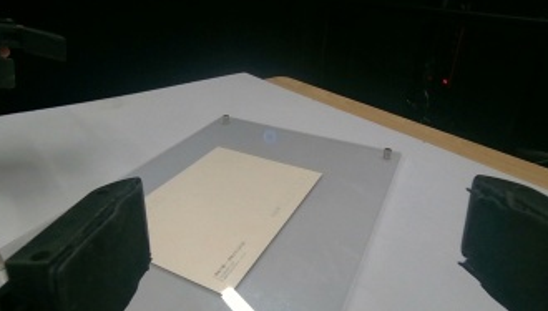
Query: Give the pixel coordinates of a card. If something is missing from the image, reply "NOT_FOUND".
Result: x=228, y=210
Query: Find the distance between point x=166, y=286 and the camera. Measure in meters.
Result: Somewhere near 0.241 m.
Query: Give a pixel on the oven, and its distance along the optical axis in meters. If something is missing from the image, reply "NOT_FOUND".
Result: NOT_FOUND
